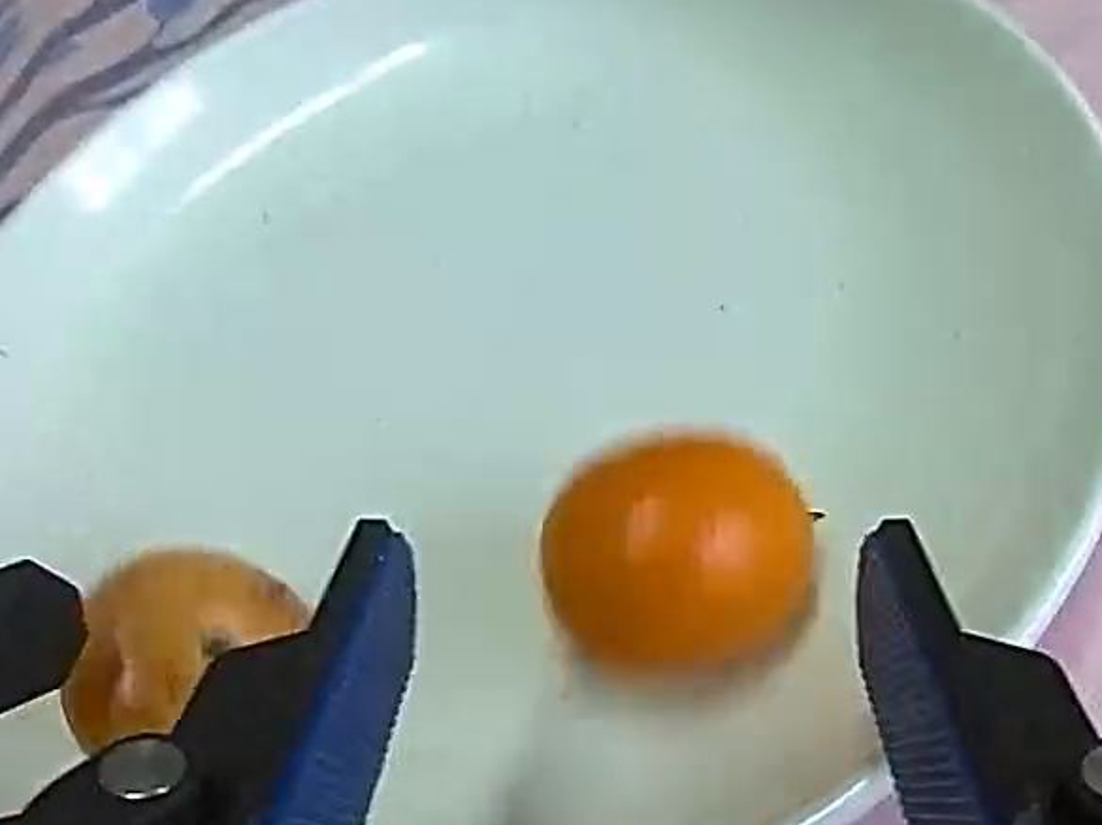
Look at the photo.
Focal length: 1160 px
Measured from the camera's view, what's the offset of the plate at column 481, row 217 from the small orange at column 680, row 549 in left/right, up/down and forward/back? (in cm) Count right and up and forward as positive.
[-4.3, +5.1, +10.9]

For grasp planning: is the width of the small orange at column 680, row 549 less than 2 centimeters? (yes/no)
no

